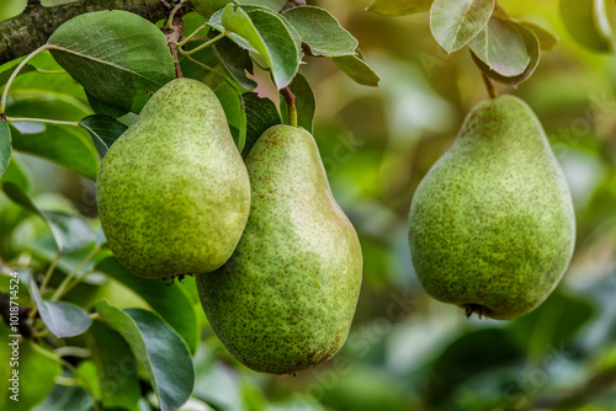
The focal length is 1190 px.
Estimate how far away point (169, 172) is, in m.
0.464
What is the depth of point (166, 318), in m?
0.597
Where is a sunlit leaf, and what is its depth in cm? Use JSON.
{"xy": [115, 57], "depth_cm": 50.6}
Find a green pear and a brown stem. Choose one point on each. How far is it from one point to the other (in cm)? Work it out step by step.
Green pear: pixel (286, 263), depth ≈ 49.4 cm
Brown stem: pixel (174, 41), depth ≈ 51.1 cm
Offset in the image plane ≈ 10.7 cm
Depth offset = 51.1 - 49.4 = 1.7 cm
Straight-line distance = √(offset in the image plane² + depth offset²) = √(10.7² + 1.7²) = 10.8 cm
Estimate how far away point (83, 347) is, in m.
0.661
